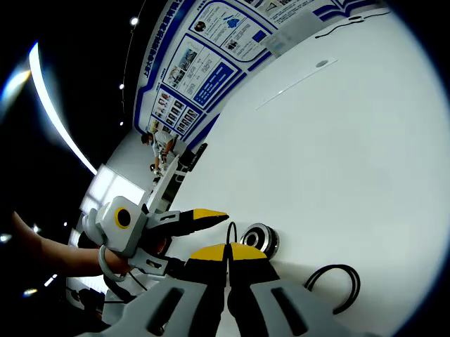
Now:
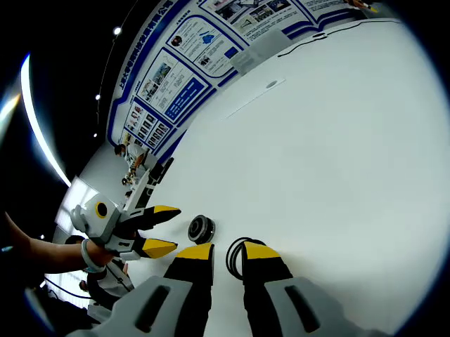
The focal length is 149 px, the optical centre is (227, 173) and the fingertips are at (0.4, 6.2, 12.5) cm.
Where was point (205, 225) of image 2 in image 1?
[268, 238]
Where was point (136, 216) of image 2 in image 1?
[169, 222]
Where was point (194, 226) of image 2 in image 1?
[251, 238]
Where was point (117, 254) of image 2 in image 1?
[144, 272]
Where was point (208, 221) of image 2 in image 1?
[271, 233]
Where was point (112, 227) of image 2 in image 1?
[137, 237]
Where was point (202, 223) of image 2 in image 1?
[263, 236]
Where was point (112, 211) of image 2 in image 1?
[136, 219]
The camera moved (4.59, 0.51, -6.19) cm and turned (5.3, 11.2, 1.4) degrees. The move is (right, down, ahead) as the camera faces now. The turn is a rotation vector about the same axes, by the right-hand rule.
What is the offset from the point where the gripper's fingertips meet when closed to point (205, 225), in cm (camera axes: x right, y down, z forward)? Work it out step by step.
Match in image 1: (268, 238)
Lens distortion: too large to triangulate
Depth ≈ 18.9 cm
Right of the camera ≈ -3.0 cm
Down from the camera ≈ 7.0 cm
From the fingertips = (right, down, depth) - fingertips = (-3.0, 7.0, 18.9) - (0.4, 6.2, 12.5) = (-3.4, 0.8, 6.4) cm
Between the fingers? no
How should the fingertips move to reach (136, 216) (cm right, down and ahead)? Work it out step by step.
Match in image 1: (169, 222)
Lens distortion: too large to triangulate
Depth ≈ 21.4 cm
Right of the camera ≈ -15.7 cm
Down from the camera ≈ 7.5 cm
From the fingertips = (right, down, depth) - fingertips = (-15.7, 7.5, 21.4) - (0.4, 6.2, 12.5) = (-16.1, 1.3, 8.9) cm
Between the fingers? no
